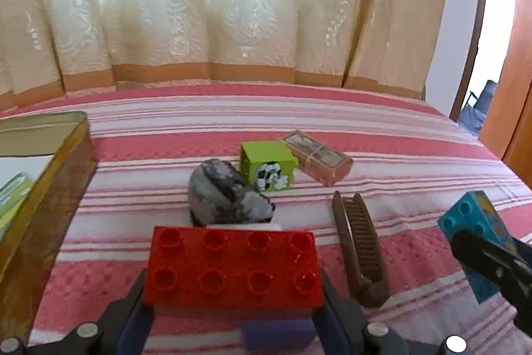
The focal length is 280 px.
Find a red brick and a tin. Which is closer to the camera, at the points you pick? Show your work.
Red brick: at (234, 272), depth: about 9.4 cm
Tin: at (21, 217), depth: about 12.7 cm
Comparison: 9.4 < 12.7
Closer to the camera: red brick
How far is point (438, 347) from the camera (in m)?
0.063
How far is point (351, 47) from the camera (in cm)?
44.8
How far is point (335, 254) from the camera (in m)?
0.187
